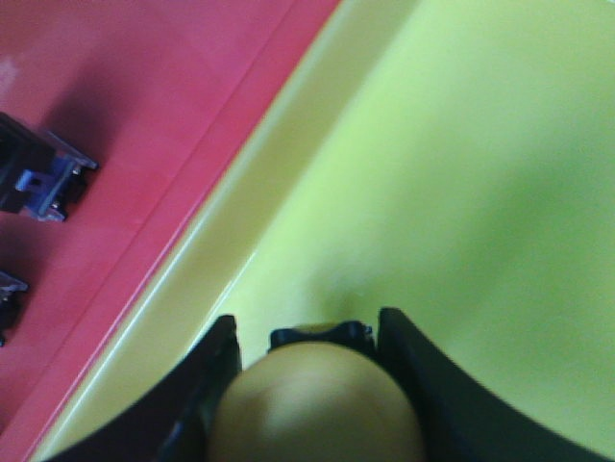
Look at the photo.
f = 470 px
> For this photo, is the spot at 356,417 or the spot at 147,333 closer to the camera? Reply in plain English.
the spot at 356,417
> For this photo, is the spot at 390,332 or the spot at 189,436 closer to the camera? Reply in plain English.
the spot at 189,436
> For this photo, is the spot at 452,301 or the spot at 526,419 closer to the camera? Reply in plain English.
the spot at 526,419
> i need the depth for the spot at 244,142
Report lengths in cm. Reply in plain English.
Around 16.8 centimetres.
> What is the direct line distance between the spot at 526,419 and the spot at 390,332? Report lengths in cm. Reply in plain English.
roughly 3.5 centimetres
